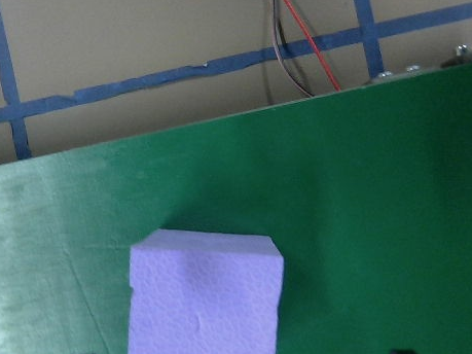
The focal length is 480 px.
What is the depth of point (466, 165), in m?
0.239
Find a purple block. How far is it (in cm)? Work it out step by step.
Location: (207, 288)
Edges: (131, 313), (277, 322)
Size in the image = sqrt((277 - 131)^2 + (322 - 313)^2) = 146 px
Physical size ≈ 5.8 cm
Depth = focal length * physical size / size in the image = 480 * 5.8 / 146 = 19.1 cm
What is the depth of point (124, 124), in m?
0.316
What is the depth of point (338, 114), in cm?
23.8
